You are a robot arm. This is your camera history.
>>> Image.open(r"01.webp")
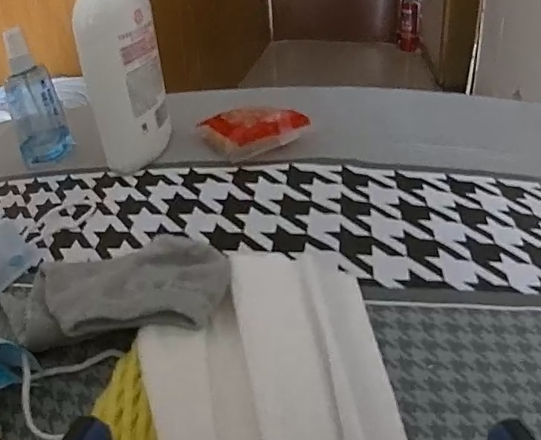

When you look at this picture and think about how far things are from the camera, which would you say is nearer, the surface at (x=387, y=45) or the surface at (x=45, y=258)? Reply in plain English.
Going with the surface at (x=45, y=258).
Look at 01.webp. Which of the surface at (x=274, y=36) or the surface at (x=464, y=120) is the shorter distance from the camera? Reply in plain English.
The surface at (x=464, y=120) is nearer the lens.
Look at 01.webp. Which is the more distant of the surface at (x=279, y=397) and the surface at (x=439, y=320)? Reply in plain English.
The surface at (x=439, y=320) is deeper.
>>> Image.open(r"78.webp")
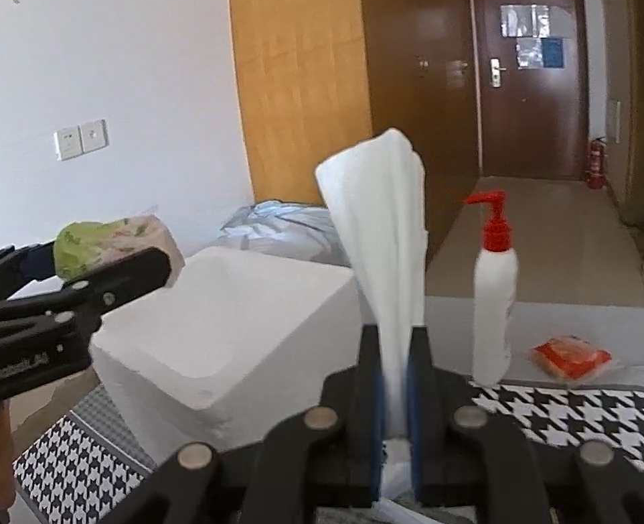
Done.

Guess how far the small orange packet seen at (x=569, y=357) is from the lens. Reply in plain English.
About 0.363 metres.
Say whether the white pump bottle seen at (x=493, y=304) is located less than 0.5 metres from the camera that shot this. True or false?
true
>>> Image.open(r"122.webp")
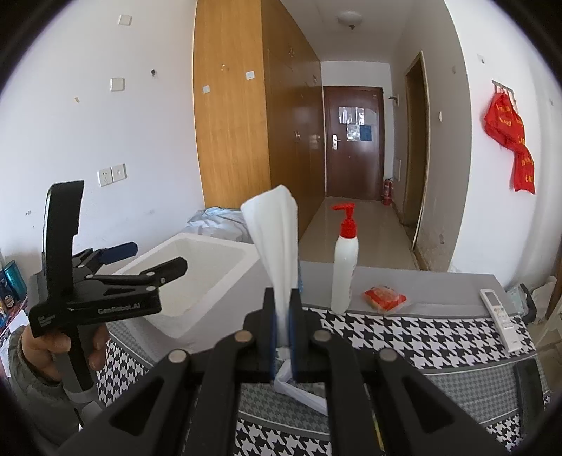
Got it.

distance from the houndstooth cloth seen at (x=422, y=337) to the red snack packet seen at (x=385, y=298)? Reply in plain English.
About 0.108 metres, straight-line.
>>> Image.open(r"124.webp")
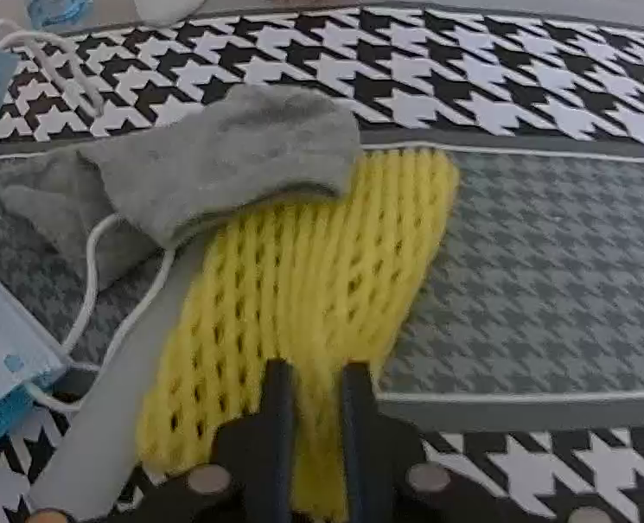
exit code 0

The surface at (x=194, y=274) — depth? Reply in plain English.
Somewhere near 0.157 metres.
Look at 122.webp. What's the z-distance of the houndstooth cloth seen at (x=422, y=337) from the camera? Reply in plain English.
About 0.289 metres from the camera.
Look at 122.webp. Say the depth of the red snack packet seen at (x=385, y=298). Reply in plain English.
About 0.365 metres.
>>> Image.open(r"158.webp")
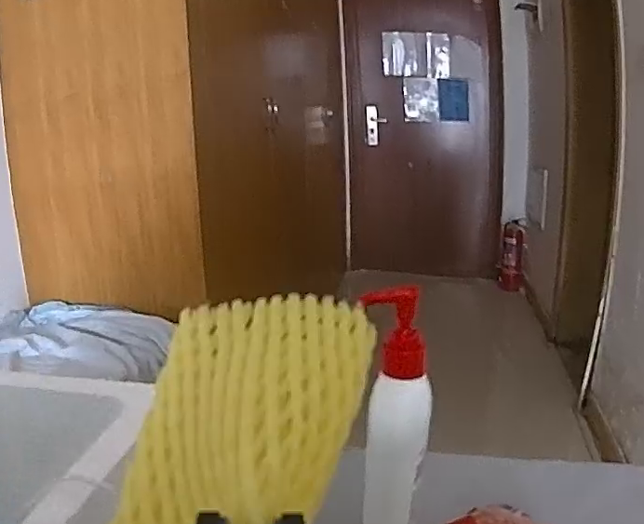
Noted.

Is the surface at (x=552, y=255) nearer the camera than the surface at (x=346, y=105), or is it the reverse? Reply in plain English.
the surface at (x=552, y=255)
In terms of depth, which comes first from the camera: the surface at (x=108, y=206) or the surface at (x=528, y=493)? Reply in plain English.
The surface at (x=528, y=493) sits closer.
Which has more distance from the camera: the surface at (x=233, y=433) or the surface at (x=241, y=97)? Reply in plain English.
The surface at (x=241, y=97), it's more distant.
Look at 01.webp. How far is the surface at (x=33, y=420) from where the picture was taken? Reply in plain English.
Looks like 0.166 metres.
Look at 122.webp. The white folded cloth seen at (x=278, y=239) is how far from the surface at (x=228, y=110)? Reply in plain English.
Around 1.471 metres, point to point.
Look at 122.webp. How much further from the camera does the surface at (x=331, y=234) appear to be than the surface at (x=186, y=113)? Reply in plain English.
Depth difference is 1.168 metres.
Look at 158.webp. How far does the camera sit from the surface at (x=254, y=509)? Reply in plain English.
Looks like 0.115 metres.
